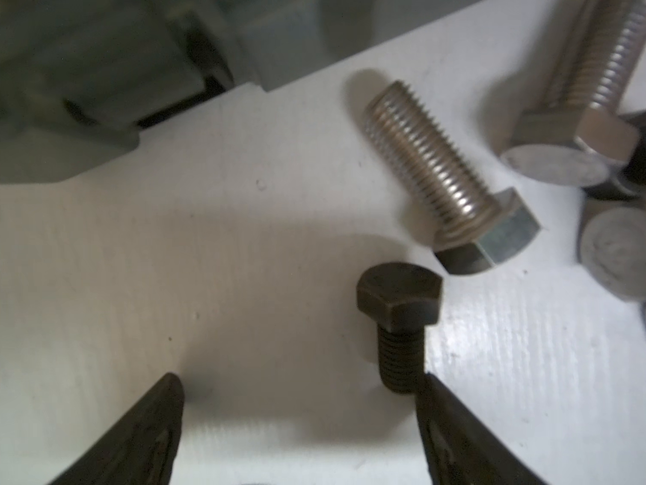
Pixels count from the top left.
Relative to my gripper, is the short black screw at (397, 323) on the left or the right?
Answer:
right
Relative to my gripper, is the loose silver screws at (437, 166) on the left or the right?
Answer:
right
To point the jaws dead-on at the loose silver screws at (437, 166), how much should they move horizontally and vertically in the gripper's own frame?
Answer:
0.036 m to the right and 0.067 m up
